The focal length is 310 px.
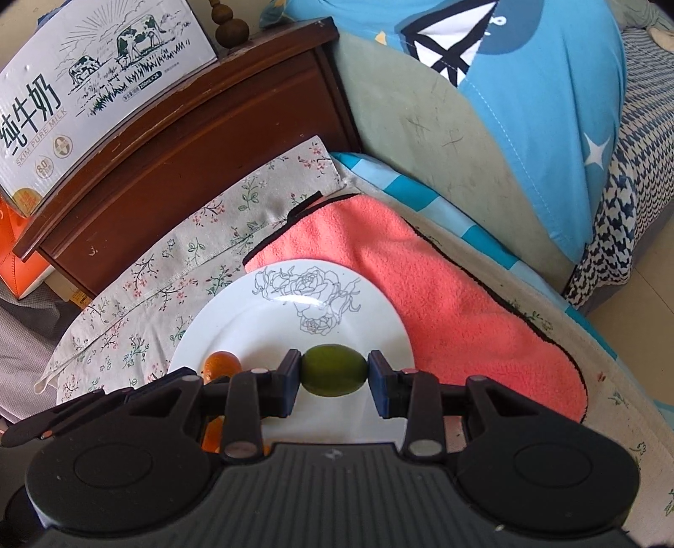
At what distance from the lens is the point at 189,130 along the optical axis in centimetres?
29.7

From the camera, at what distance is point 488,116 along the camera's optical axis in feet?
0.533

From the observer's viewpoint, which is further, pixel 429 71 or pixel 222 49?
pixel 222 49

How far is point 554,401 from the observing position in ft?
0.410

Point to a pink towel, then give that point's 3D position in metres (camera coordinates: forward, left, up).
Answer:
(442, 304), at (0.193, -0.071, -0.013)

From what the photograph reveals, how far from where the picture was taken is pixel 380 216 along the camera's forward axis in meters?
0.266

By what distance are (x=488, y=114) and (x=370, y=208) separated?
134mm

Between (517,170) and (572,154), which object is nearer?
(572,154)

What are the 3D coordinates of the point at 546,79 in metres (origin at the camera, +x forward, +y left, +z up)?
(0.108, -0.112, 0.106)

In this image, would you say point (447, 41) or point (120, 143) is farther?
point (120, 143)

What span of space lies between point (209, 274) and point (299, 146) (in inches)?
7.37

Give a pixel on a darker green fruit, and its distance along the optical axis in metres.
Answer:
(332, 371), 0.132 metres

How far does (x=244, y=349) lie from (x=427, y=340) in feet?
0.460

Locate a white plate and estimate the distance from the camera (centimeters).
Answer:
[189,332], 26.1 centimeters

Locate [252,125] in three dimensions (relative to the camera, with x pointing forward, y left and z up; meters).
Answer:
(0.329, 0.094, 0.186)

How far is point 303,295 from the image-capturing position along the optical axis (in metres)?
0.241

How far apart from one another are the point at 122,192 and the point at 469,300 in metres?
0.376

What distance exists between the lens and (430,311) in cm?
19.5

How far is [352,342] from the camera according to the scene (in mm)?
207

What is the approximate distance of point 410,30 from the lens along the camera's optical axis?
17.0cm
